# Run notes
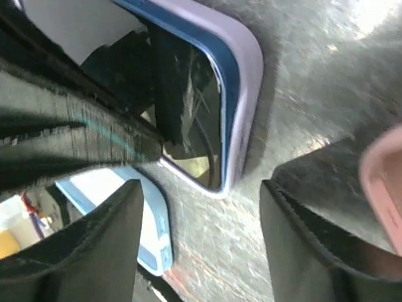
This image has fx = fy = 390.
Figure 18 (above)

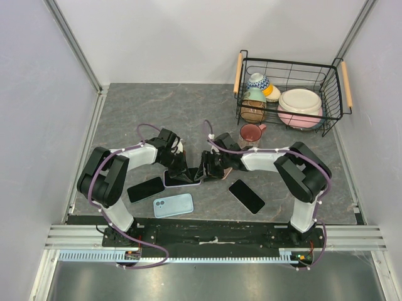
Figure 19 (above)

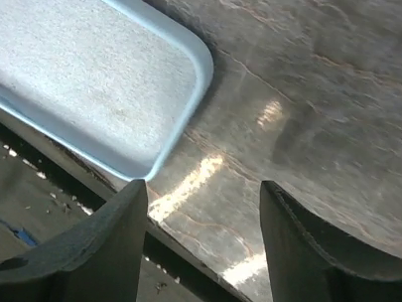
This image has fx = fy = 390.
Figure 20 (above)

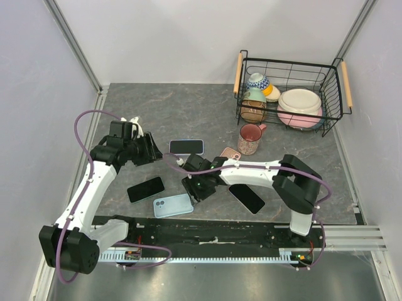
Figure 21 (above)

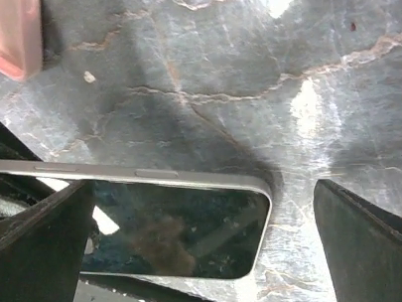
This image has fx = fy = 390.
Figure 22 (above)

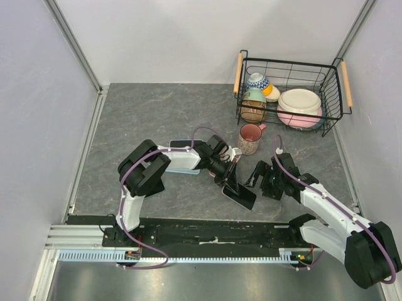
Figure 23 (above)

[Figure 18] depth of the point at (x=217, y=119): 12.8 cm
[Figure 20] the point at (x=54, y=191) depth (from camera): 21.5 cm
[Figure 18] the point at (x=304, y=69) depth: 11.5 cm
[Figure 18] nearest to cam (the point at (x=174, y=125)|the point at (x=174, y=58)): the point at (x=174, y=58)
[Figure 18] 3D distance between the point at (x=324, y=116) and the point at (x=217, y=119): 3.4 cm
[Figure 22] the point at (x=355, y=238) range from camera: 10.8 cm
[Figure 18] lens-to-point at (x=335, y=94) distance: 11.1 cm
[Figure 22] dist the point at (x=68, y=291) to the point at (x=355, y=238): 8.9 cm
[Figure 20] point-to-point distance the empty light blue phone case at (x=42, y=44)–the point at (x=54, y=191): 8.7 cm
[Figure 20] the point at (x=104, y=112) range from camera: 17.3 cm
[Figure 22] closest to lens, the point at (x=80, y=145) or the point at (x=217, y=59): the point at (x=217, y=59)
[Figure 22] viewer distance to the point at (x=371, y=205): 11.2 cm
